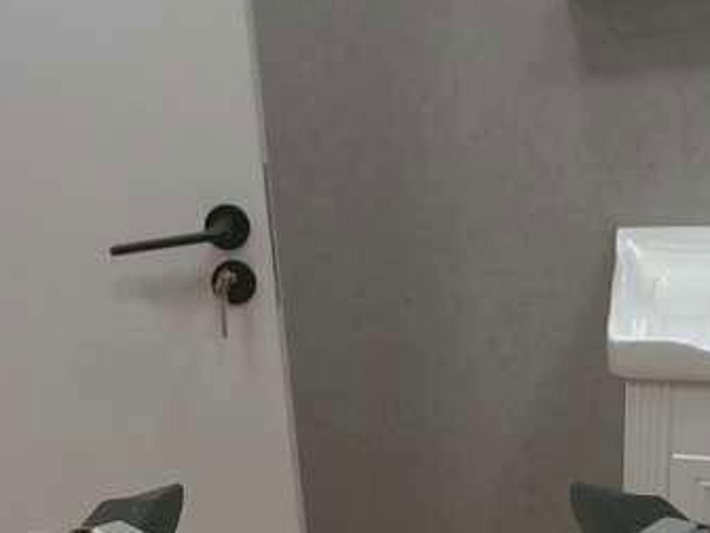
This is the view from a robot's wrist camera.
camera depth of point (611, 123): 1.30 m
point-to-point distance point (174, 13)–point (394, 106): 0.57 m
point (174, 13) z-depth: 0.89 m
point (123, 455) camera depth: 1.01 m
